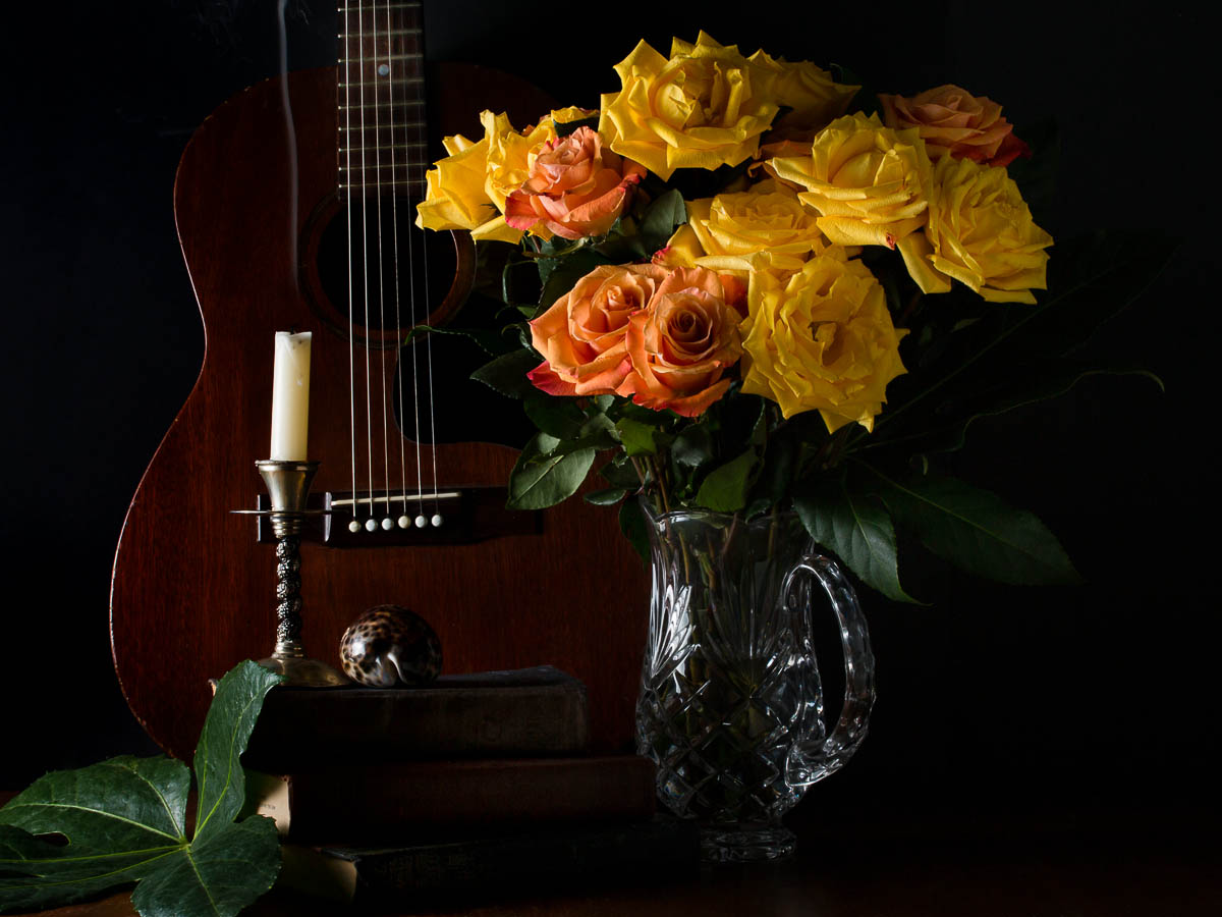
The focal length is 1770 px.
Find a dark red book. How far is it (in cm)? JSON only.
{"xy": [497, 863], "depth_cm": 88.6}
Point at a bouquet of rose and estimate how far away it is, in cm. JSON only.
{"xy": [778, 302], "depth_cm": 85.4}
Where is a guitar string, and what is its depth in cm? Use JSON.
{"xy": [428, 301], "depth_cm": 125.3}
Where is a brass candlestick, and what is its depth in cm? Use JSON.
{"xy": [288, 574], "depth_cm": 104.2}
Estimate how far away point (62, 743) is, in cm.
131.6
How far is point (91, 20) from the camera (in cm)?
135.5
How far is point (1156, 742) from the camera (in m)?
1.279
